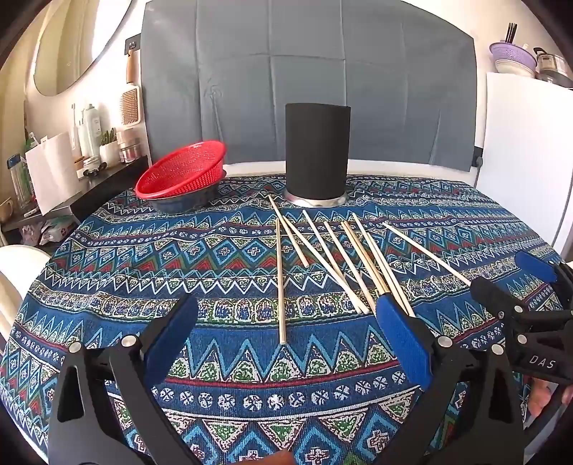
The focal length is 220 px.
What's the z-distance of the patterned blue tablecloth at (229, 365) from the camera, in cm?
Approximately 13.5 cm.
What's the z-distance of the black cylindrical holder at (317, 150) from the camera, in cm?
Approximately 31.4 cm.
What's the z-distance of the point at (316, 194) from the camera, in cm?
Approximately 34.9 cm.
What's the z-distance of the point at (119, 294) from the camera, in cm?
Approximately 18.2 cm.
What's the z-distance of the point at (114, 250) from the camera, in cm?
Approximately 25.1 cm.
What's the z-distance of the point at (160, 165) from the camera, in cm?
Approximately 39.0 cm.
